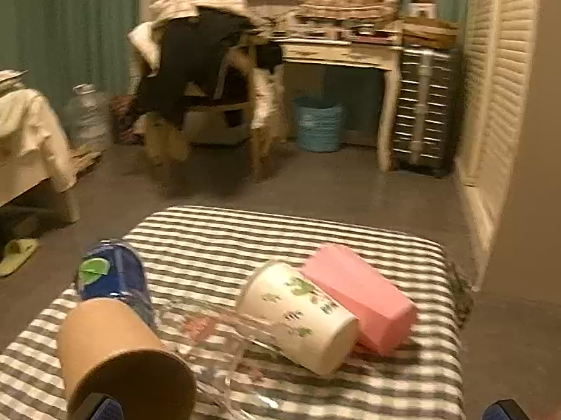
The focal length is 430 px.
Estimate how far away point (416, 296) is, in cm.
43.0
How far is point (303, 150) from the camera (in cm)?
257.1
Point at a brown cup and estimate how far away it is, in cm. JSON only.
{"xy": [109, 353], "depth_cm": 22.2}
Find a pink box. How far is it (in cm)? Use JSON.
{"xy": [387, 314], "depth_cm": 32.7}
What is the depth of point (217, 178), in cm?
212.5
